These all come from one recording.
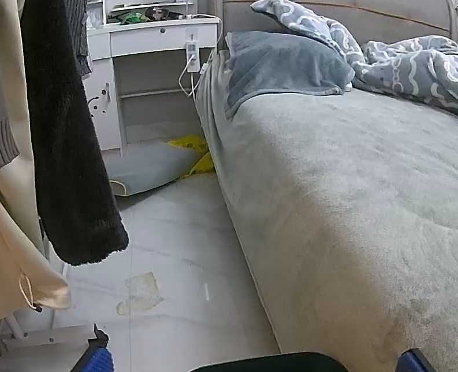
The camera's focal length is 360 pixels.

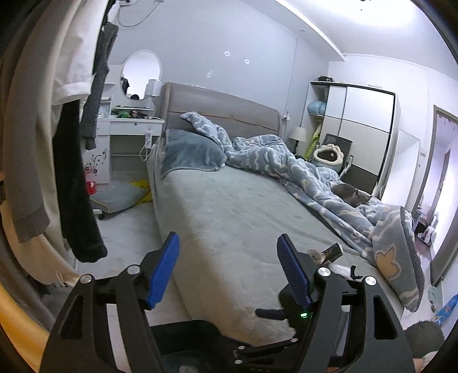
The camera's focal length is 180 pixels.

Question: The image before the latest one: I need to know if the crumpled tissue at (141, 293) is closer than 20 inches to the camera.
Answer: No

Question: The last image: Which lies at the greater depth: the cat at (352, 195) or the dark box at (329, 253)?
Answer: The cat

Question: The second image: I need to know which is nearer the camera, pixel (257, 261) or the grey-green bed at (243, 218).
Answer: Pixel (257, 261)

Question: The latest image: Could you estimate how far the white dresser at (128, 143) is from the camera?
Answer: 60.3 inches

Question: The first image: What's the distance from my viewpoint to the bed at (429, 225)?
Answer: 14.8 inches

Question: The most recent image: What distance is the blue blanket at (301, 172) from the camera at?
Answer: 35.7 inches

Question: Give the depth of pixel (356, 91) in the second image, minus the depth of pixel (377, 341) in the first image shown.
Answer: 53.4 inches

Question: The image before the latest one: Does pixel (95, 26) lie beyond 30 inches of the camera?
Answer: Yes

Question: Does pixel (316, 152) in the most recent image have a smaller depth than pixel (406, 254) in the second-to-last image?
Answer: No

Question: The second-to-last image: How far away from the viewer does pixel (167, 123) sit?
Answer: 76.2 inches

